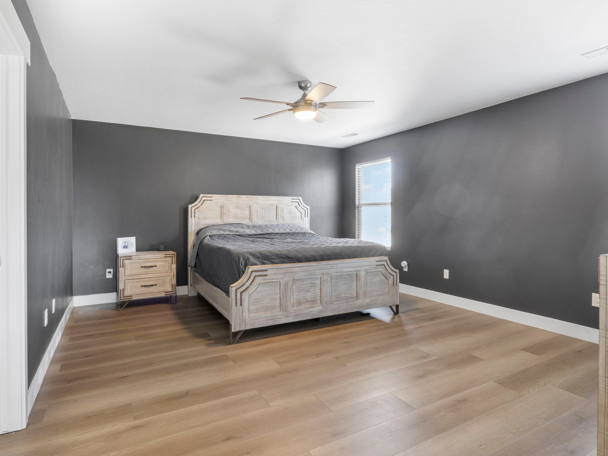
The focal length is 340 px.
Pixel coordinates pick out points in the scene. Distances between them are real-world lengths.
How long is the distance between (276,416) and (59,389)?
1417 millimetres

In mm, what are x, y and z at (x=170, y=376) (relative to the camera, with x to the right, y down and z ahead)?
(-927, 1028, 2355)

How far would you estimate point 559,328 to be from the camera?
10.8ft

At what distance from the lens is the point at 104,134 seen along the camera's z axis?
4341mm

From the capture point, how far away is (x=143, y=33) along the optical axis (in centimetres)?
226

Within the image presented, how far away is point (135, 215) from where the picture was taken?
453cm

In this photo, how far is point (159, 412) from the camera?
191 centimetres

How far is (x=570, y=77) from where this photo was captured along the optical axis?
308 cm

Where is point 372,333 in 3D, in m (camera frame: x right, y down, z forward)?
(0.65, 0.99, 3.25)

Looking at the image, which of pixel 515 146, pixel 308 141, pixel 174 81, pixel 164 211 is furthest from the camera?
pixel 308 141

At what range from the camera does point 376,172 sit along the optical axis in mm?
5577

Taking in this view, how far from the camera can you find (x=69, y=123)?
3917 millimetres

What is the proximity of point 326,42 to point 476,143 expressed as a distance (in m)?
2.46

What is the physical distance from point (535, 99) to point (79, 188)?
523 centimetres

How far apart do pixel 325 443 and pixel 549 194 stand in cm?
316

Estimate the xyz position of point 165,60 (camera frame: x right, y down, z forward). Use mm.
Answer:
(-1081, -1308, 2646)

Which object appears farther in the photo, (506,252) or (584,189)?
(506,252)

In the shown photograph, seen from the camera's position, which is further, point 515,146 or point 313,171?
point 313,171

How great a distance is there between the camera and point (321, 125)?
15.1ft

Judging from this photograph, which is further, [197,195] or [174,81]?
[197,195]

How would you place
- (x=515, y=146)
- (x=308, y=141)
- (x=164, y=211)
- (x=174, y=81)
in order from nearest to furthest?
(x=174, y=81) < (x=515, y=146) < (x=164, y=211) < (x=308, y=141)

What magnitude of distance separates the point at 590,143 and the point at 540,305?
1.57 m

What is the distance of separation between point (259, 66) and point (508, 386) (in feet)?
9.58
